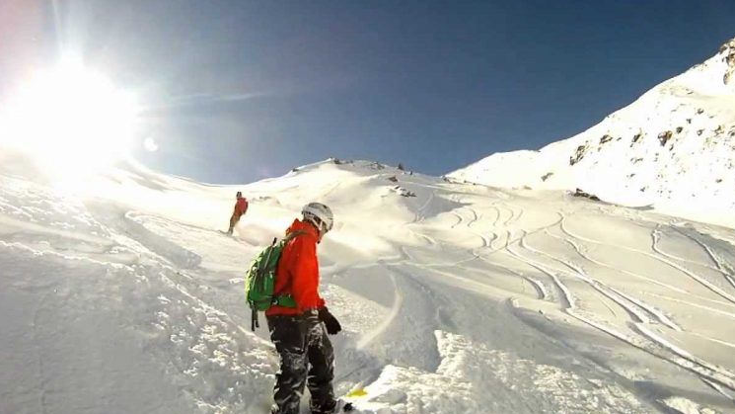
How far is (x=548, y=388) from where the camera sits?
19.0ft

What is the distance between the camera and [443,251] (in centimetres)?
2044

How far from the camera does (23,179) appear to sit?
904 cm

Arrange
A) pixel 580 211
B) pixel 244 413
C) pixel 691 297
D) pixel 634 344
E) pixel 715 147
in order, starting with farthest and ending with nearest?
1. pixel 715 147
2. pixel 580 211
3. pixel 691 297
4. pixel 634 344
5. pixel 244 413

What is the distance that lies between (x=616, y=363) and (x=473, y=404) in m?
3.18

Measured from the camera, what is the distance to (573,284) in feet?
48.5

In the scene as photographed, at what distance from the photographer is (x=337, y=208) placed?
42.2m

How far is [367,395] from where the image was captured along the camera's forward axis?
503 centimetres

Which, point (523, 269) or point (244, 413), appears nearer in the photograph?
point (244, 413)

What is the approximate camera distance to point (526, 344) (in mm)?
7509

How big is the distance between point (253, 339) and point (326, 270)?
235 inches

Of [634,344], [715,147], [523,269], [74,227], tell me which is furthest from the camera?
[715,147]

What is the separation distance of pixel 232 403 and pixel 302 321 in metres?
0.97

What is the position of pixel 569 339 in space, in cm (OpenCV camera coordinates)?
(340, 222, 813)

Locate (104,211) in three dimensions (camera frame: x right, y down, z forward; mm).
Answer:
(-6194, 117, 11612)

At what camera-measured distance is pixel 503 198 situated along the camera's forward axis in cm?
4490

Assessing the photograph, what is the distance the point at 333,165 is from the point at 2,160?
6901cm

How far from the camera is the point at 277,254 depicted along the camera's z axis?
457 cm

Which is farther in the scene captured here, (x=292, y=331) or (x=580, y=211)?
(x=580, y=211)

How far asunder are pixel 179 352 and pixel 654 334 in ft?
28.0

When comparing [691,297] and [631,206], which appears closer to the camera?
[691,297]

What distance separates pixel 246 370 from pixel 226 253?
6.51 metres

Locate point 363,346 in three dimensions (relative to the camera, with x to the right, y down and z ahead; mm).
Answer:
(-51, 1847, 6477)
